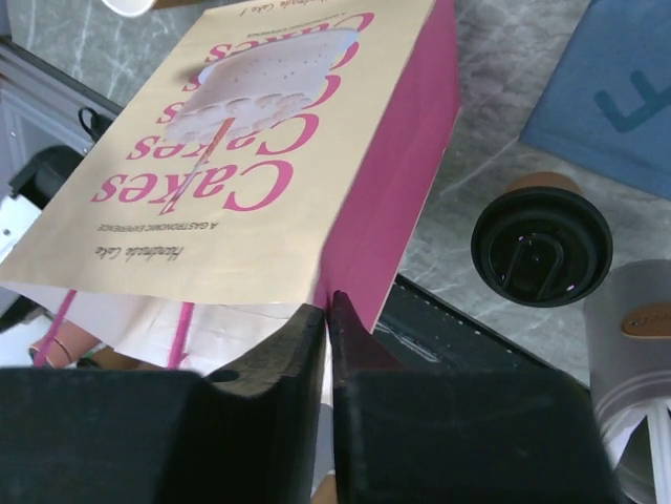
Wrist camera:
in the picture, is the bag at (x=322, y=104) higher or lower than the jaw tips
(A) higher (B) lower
(A)
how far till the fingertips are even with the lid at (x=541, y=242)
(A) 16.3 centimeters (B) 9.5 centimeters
(B)
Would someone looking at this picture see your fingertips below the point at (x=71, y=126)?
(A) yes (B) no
(A)
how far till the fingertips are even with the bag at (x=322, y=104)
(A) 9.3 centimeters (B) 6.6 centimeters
(A)
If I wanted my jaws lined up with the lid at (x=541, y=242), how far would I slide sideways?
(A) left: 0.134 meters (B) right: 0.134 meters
(B)
